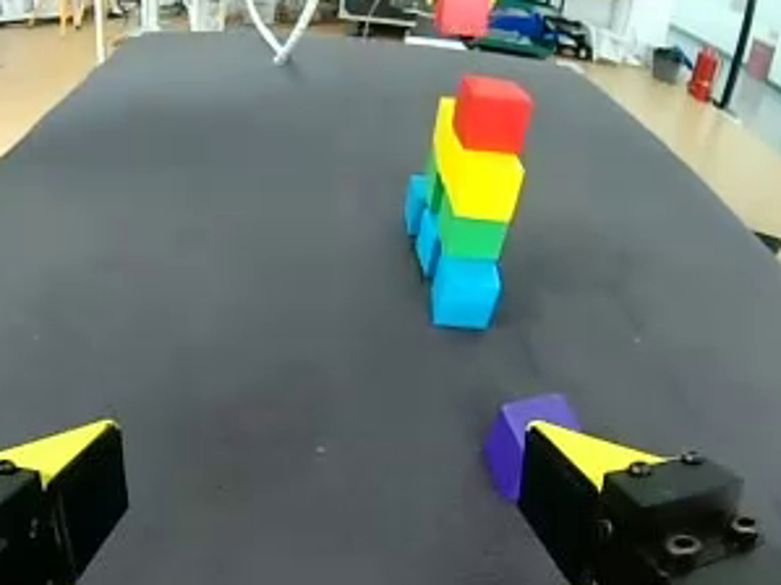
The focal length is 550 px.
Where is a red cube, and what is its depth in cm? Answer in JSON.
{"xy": [492, 110], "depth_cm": 25.3}
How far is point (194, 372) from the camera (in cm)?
24.8
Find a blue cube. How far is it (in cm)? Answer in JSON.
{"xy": [468, 283], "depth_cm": 27.7}
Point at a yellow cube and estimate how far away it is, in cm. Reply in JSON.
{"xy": [479, 178], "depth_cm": 26.0}
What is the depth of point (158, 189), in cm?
38.2
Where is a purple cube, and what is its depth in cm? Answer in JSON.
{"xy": [502, 450], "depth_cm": 20.5}
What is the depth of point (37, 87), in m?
2.69
